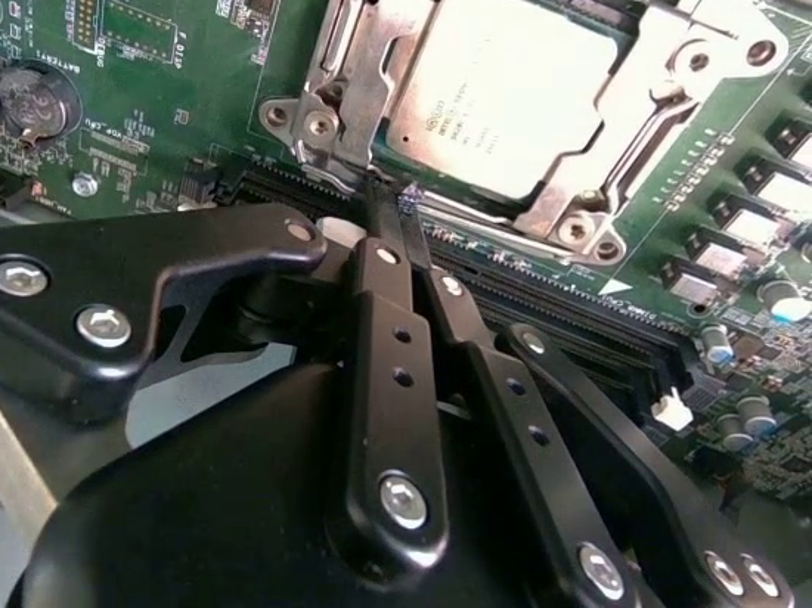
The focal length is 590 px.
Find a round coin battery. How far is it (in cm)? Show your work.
Pixel: (34, 99)
Edge pixels: (18, 61), (56, 137)
Size in the image = sqrt((56 - 18)**2 + (137 - 61)**2) = 85 px
Real size ~ 2.2 cm
Distance from the camera = focal length * real size / size in the image = 590 * 2.2 / 85 = 15.3 cm
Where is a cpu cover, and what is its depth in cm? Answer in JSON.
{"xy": [362, 47], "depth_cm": 13.2}
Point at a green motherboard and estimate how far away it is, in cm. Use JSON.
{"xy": [164, 19], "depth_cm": 14.5}
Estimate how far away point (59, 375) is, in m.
0.066
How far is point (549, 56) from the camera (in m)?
0.122
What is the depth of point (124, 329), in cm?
7.3
